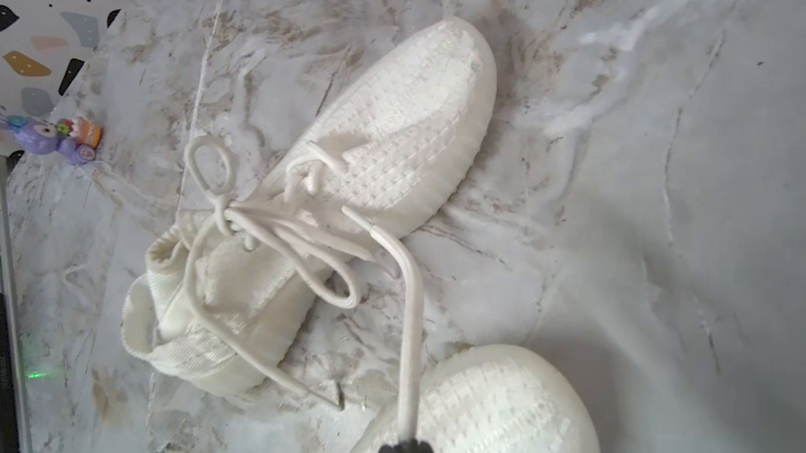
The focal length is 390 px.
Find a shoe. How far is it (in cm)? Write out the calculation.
Location: (242, 261)
Opposite edges: (182, 377), (404, 40)
Span in the image = √((404 − 182)² + (377 − 40)²) = 404 px
Real span ≈ 19.7 cm
Depth = focal length × real span ÷ span in the image = 390 × 19.7 ÷ 404 = 19.0 cm
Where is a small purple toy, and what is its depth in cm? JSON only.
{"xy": [66, 137], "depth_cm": 38.1}
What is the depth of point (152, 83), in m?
0.378
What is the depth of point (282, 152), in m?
0.275
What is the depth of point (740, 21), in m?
0.165
